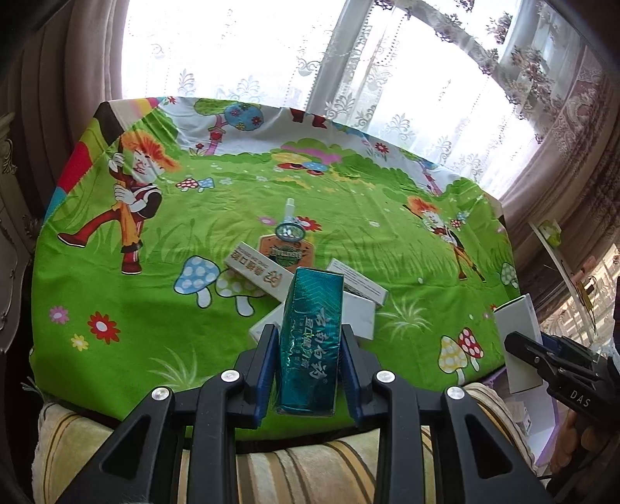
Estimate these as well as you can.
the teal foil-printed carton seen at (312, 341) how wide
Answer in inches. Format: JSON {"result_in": 1.0}
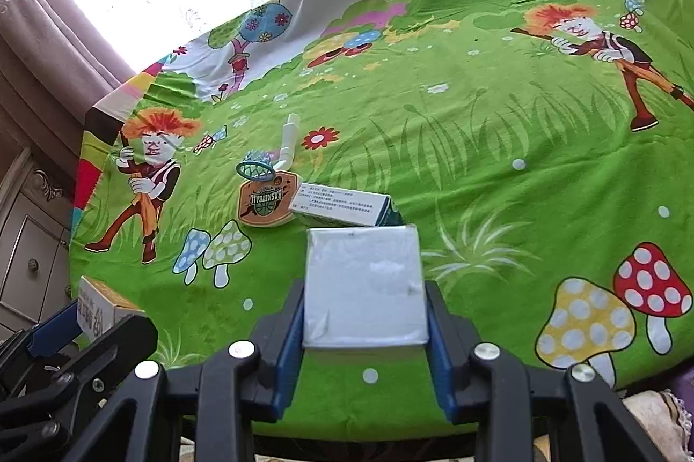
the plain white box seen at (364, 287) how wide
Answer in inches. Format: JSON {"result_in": 1.6}
